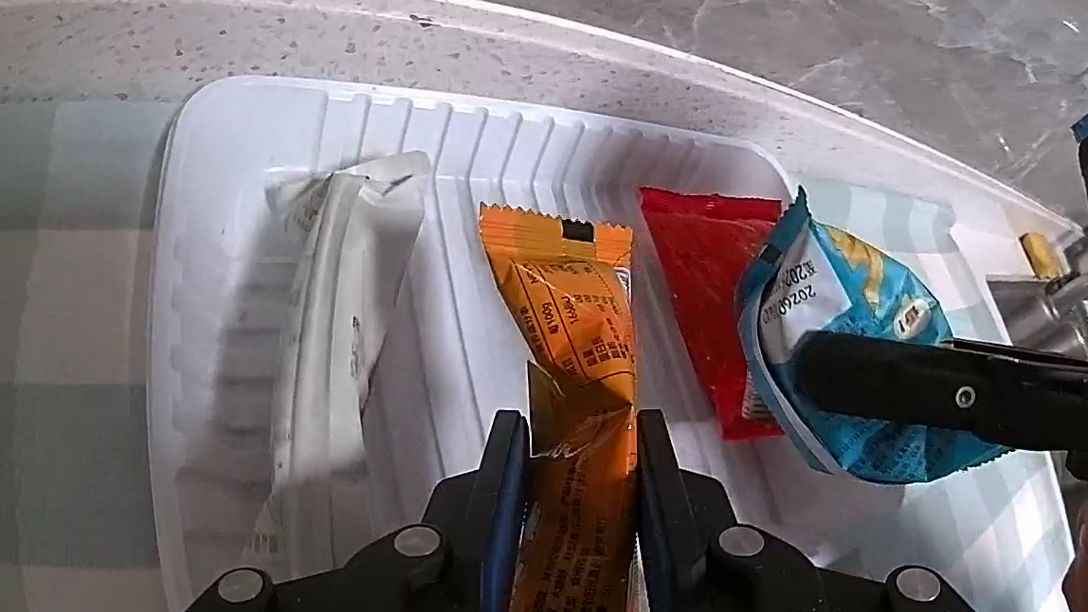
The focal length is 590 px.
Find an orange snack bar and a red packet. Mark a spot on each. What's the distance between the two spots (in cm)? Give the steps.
Orange snack bar: at (572, 499), depth ≈ 10.3 cm
Red packet: at (715, 291), depth ≈ 22.8 cm
Difference across the image ≈ 6.6 cm
Depth difference = 22.8 − 10.3 = 12.5 cm
Straight-line distance = √(difference across the image² + depth difference²) = √(6.6² + 12.5²) = 14.1 cm
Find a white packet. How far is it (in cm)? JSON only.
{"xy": [350, 300], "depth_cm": 13.5}
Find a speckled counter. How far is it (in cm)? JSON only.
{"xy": [122, 16], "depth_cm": 13.1}
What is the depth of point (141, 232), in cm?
15.1
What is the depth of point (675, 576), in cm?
7.5
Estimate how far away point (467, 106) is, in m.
0.207
